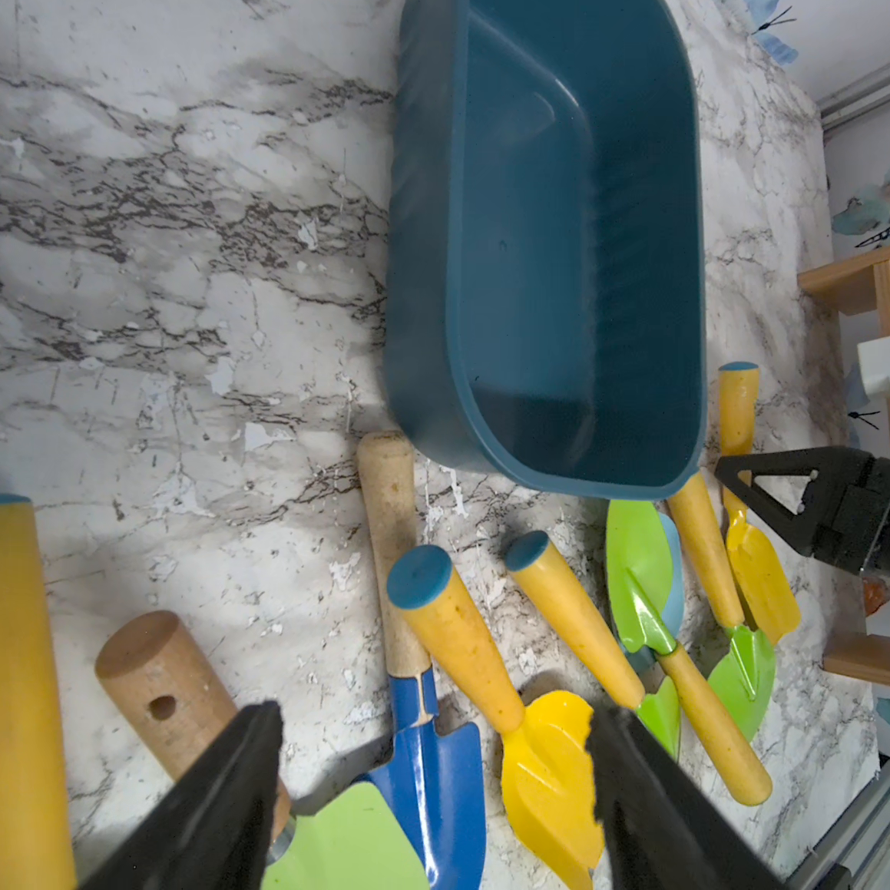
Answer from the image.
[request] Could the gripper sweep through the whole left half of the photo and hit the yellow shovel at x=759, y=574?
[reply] No
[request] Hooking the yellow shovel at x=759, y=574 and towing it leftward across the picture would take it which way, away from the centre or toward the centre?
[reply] Toward the centre
